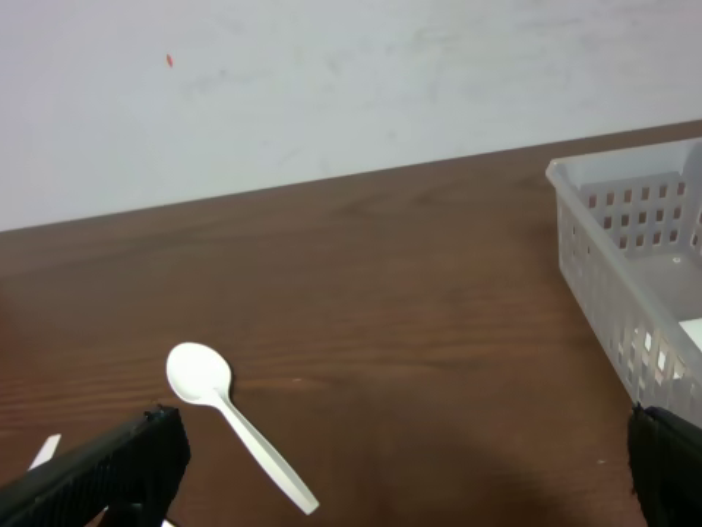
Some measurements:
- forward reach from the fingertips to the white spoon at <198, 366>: 19.7 cm
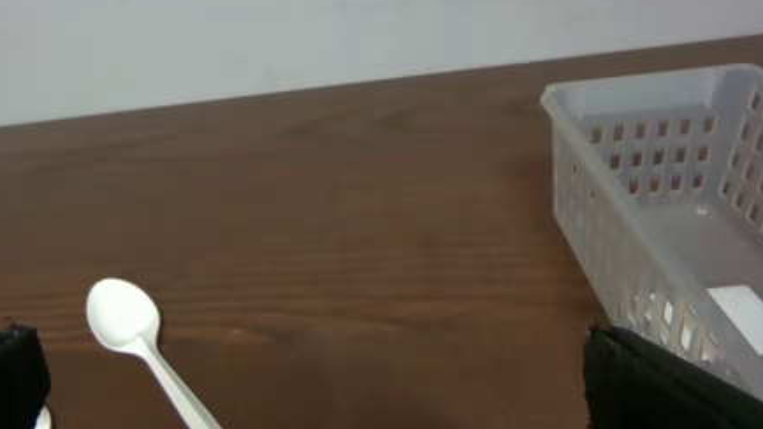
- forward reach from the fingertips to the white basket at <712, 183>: 24.4 cm
